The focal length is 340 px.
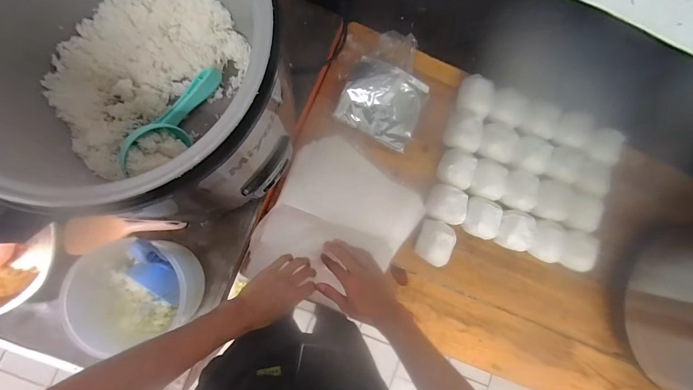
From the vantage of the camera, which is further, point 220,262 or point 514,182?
point 514,182

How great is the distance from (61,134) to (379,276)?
0.521 metres

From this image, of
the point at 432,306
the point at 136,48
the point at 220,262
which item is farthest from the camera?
the point at 432,306

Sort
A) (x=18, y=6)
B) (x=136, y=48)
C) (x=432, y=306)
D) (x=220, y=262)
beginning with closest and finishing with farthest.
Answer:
(x=18, y=6) < (x=136, y=48) < (x=220, y=262) < (x=432, y=306)

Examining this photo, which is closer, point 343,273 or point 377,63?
point 343,273

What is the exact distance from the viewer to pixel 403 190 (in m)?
0.709

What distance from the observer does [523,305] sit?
71.3 centimetres

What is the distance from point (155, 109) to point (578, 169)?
81.9 cm

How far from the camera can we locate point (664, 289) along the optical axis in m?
0.653

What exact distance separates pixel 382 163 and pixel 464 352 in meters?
0.421

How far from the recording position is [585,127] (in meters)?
0.717

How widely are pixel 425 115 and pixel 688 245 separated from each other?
22.00 inches

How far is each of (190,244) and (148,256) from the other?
0.182 meters

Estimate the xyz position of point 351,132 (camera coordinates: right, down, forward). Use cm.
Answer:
(1.1, -13.0, 70.5)

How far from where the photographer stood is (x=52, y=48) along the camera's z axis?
0.471 m

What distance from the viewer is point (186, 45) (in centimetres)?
51.9

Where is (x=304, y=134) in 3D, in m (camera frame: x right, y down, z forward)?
(-0.087, -0.125, 0.701)

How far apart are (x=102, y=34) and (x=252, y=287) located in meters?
0.442

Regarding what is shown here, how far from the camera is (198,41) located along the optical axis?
0.525 m

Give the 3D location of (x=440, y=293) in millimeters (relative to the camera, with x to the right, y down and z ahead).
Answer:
(192, 201, 697)

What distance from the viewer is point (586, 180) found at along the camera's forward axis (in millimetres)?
721

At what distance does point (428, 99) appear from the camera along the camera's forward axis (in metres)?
0.750
